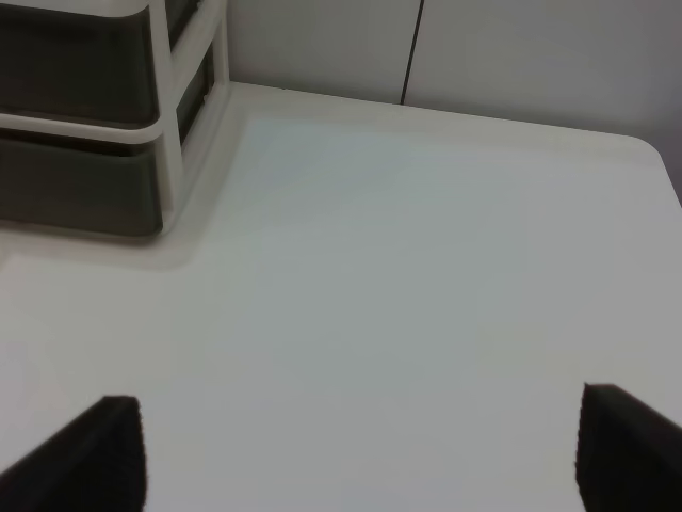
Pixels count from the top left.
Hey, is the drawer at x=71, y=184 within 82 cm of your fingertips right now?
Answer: Yes
